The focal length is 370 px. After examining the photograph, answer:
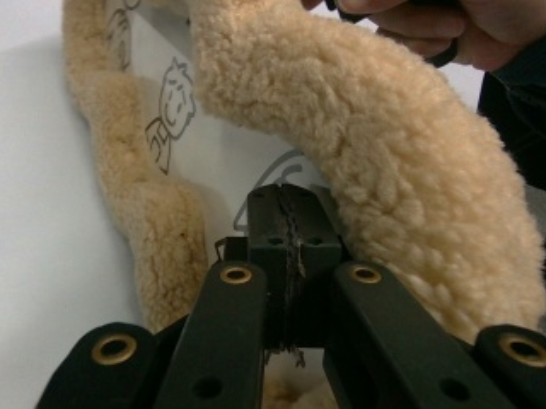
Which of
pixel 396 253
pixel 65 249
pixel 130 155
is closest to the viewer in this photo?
pixel 396 253

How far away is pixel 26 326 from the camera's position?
13.6cm

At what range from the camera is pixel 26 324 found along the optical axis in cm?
13.6

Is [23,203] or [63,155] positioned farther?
[63,155]

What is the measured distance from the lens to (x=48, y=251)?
0.159m

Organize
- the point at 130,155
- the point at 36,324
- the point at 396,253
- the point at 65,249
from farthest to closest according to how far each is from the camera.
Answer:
the point at 130,155 → the point at 65,249 → the point at 36,324 → the point at 396,253

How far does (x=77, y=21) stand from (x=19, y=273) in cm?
16.2

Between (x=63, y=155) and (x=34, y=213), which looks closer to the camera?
(x=34, y=213)

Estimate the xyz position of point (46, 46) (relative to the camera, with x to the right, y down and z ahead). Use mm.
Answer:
(-168, -117, 261)

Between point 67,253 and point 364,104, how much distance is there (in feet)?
0.467

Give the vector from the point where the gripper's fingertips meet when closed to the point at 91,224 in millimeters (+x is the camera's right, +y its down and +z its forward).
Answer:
(-89, 2, 60)

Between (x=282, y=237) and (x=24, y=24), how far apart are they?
309 millimetres

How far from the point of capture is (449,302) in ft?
0.263

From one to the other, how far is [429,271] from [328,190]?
0.034 meters

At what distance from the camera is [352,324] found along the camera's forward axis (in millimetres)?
67

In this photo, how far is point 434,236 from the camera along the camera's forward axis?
83 mm

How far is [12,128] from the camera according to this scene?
0.656 ft

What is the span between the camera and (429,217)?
3.28 inches

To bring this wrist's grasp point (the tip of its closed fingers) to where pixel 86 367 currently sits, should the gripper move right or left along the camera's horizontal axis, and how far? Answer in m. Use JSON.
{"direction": "left", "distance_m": 0.028}

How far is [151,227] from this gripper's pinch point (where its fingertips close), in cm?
6.1

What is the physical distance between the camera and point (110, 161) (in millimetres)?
180

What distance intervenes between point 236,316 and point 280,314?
24 millimetres

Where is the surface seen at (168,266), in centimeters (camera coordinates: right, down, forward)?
(-4.1, 2.4, 14.1)

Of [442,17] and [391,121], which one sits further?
[442,17]

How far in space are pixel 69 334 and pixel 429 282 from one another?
0.131m

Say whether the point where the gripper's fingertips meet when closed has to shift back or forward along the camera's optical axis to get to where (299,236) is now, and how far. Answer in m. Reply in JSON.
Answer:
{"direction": "back", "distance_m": 0.028}

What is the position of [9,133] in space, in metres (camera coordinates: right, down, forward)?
(-0.149, -0.040, 0.197)
